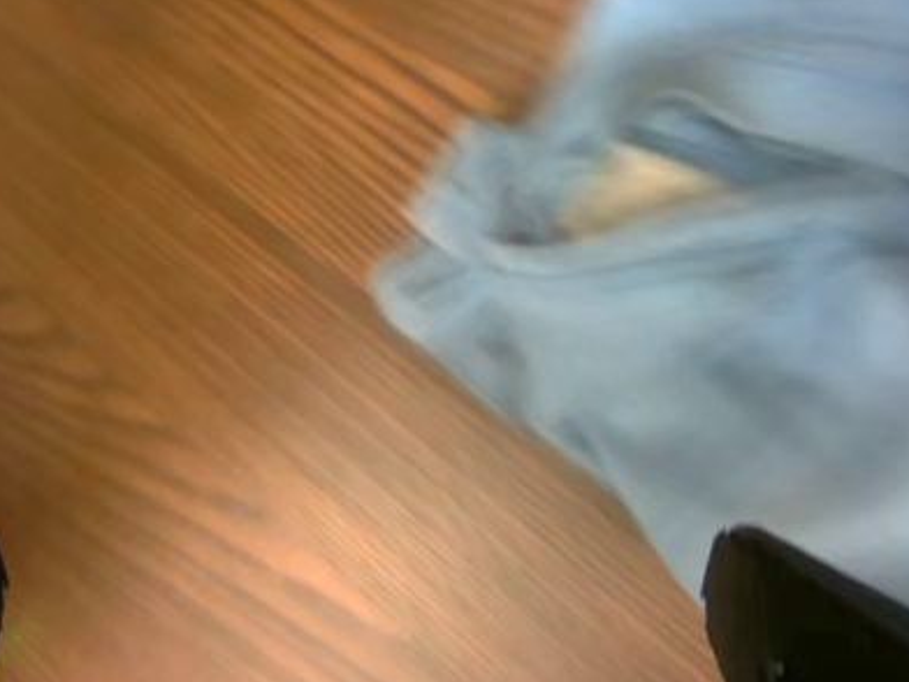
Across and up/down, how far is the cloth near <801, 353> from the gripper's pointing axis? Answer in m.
right 0.117m; down 0.026m

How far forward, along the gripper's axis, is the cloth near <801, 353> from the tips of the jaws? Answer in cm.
10.1cm

